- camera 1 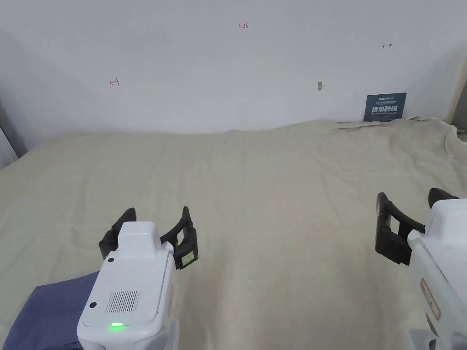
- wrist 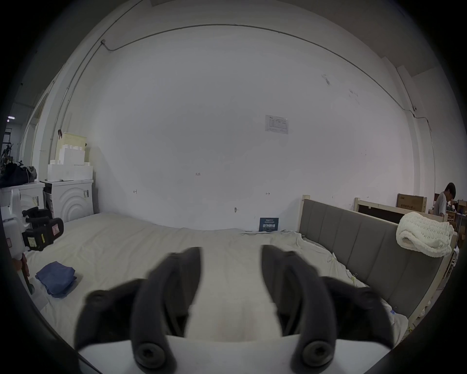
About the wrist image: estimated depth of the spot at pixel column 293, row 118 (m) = 1.151
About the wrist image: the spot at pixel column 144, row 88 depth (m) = 1.054
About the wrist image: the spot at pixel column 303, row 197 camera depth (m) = 1.128
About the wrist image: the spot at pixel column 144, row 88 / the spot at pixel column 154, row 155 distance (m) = 0.837
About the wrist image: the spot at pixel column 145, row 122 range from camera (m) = 1.088
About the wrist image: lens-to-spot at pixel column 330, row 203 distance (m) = 1.213
